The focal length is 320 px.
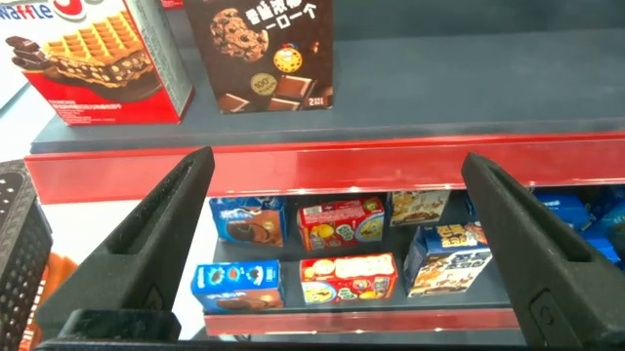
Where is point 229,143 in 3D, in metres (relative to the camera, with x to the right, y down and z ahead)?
(-0.060, -0.026, 0.232)

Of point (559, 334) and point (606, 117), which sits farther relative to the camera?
point (606, 117)

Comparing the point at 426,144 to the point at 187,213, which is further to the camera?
the point at 426,144

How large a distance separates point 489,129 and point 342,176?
0.361ft

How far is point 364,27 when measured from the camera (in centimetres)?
31.4

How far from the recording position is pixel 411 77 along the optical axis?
0.870 ft

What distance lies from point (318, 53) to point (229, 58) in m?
0.059

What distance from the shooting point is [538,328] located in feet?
0.266

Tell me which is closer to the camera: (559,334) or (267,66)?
(559,334)

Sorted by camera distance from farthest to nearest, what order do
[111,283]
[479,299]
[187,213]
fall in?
[479,299], [187,213], [111,283]

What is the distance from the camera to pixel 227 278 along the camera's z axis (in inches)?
18.16

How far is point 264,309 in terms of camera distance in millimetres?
504

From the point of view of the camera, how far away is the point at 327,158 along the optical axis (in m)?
0.226

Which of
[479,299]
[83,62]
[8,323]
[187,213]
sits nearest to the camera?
[187,213]

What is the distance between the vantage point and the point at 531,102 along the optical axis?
0.781 feet

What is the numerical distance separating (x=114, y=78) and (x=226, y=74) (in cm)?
7.3

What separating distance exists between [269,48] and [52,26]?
127 millimetres

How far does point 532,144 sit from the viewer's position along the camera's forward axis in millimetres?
223

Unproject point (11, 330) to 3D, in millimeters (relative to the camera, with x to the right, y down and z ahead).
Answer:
(-239, 119, 250)

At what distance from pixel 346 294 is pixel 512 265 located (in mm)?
422

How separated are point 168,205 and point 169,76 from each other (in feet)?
0.541

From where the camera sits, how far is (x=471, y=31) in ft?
1.010

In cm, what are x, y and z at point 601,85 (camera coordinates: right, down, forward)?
(22.8, -7.5, 24.9)
